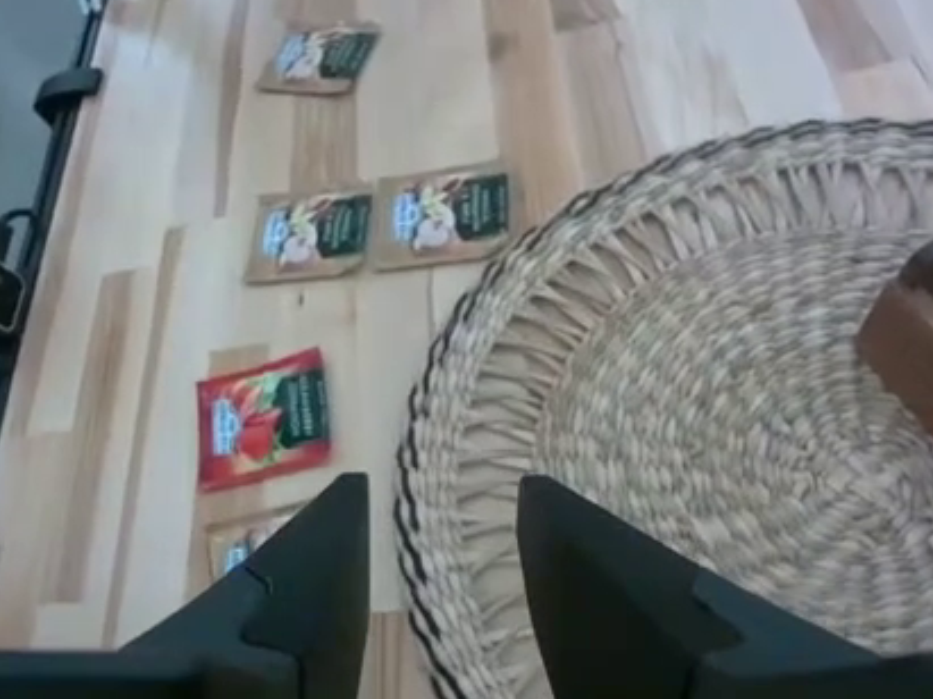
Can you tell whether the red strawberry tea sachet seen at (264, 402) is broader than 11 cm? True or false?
False
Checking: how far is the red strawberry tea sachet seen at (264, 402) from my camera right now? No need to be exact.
~16 in
